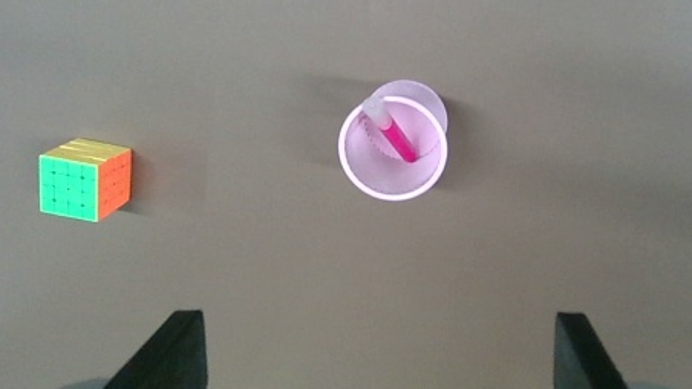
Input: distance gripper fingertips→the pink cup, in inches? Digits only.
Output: 14.0
